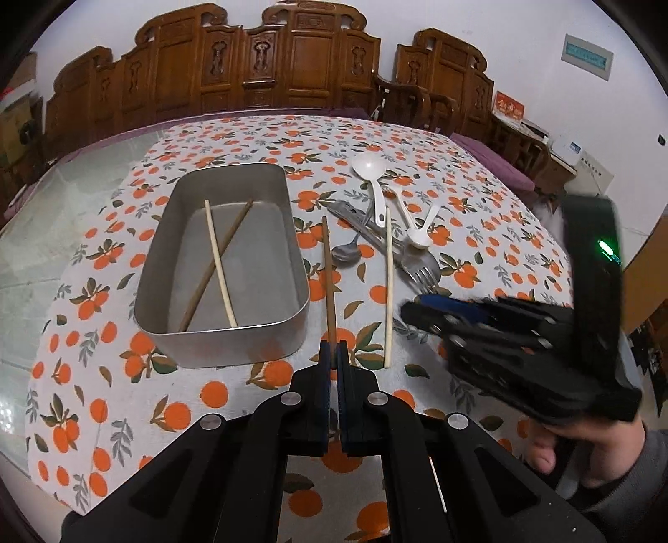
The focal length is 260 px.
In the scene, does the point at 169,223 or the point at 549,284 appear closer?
the point at 169,223

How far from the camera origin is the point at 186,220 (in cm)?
26.0

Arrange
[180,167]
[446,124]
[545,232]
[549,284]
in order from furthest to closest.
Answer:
[446,124] → [545,232] → [180,167] → [549,284]

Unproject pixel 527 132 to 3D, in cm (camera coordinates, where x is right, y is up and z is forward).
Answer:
(132.6, 103.7, 113.7)

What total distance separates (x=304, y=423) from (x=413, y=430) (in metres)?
0.03

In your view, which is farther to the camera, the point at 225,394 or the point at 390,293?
the point at 390,293

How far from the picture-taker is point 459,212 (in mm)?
364

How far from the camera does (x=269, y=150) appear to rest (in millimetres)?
412

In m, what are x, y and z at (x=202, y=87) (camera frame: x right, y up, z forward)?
(-0.645, 0.971, 0.861)

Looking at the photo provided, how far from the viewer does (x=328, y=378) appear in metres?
0.10

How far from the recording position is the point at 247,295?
21.4 cm

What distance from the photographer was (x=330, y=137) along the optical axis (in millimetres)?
487

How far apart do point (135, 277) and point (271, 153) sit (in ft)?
1.03

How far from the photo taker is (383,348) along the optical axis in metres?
0.20

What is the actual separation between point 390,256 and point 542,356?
0.19m

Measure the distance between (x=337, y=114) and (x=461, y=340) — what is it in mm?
1199

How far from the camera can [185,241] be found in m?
0.24
